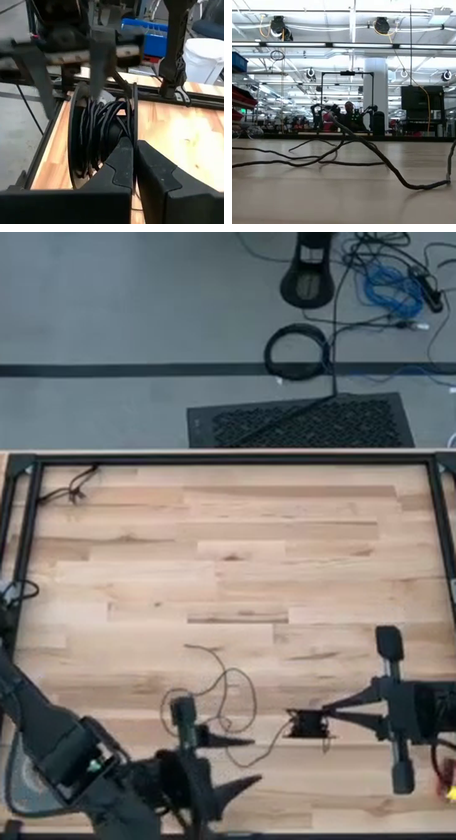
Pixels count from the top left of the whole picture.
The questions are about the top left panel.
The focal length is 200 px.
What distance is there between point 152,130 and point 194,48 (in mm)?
1388

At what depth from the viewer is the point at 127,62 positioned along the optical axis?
258 mm

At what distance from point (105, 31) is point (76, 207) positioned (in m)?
0.213

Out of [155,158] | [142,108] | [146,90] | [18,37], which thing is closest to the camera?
[155,158]

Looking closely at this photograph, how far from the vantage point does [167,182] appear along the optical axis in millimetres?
62

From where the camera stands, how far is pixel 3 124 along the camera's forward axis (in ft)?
5.140

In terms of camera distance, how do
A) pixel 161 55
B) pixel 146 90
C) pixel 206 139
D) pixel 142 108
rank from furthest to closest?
pixel 161 55
pixel 146 90
pixel 142 108
pixel 206 139

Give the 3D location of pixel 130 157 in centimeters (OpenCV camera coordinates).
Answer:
(0.8, 1.8, 8.1)

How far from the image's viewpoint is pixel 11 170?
128.5 centimetres

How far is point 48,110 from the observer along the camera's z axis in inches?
7.84

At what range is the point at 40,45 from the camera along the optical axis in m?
0.226

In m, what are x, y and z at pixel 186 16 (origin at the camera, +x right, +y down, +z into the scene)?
(0.193, -0.246, 0.512)

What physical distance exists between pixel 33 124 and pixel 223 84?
232.9 cm

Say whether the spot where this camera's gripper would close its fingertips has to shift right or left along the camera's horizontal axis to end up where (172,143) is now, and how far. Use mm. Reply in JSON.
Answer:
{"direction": "right", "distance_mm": 165}

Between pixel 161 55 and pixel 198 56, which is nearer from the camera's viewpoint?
pixel 198 56

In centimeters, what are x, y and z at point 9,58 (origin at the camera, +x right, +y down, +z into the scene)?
(-11.7, -6.1, 23.0)

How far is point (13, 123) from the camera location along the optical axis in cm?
159.1

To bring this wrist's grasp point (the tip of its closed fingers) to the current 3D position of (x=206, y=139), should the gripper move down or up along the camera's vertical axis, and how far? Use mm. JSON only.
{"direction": "down", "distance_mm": 65}

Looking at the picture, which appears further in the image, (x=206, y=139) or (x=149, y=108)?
(x=149, y=108)

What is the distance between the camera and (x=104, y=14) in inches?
121.78

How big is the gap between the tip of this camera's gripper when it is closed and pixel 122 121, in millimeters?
17

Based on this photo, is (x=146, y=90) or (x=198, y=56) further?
(x=198, y=56)

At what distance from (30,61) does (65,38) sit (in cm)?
4.7

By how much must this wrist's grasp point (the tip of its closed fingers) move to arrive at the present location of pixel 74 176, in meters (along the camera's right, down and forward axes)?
(-0.033, 0.016, 0.001)

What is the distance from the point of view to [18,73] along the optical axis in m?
0.247

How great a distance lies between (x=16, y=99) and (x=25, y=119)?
29.1 centimetres

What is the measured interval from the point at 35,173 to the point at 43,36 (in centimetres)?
33.7
